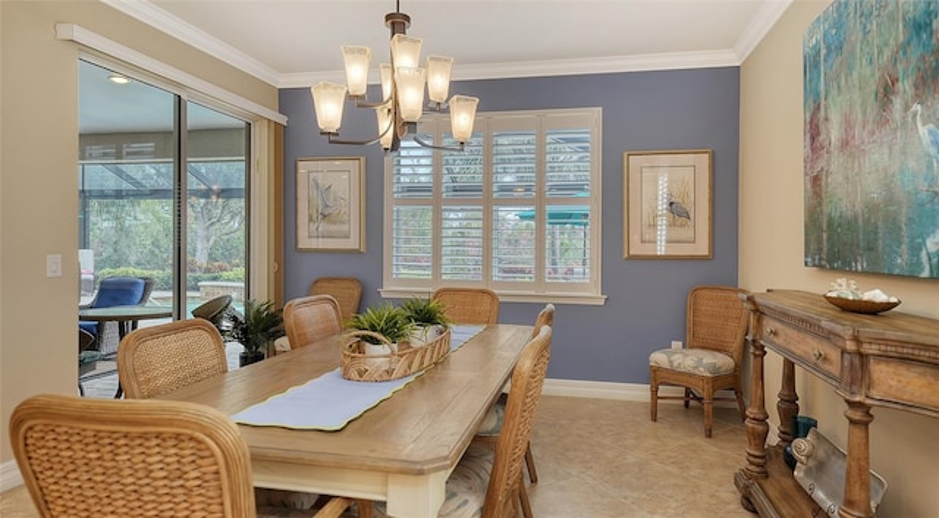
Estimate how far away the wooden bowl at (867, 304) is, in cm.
169.6
